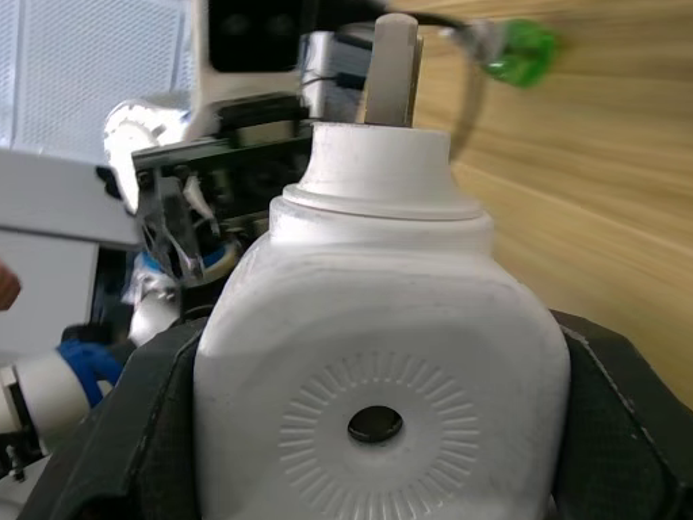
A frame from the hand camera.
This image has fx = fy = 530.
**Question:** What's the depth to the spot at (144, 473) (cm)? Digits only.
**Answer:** 5.9

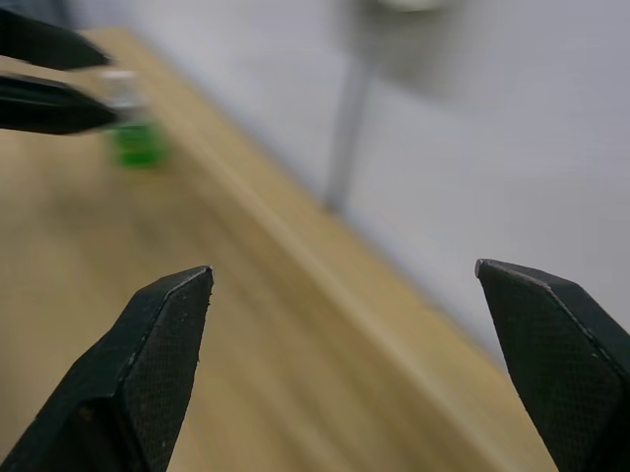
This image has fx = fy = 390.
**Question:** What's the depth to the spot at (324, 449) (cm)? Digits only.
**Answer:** 22.1

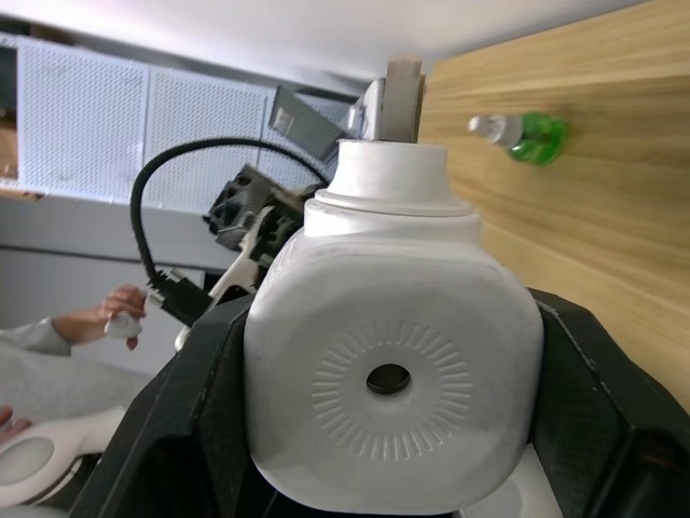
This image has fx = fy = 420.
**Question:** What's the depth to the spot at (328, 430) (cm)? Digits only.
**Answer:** 7.9

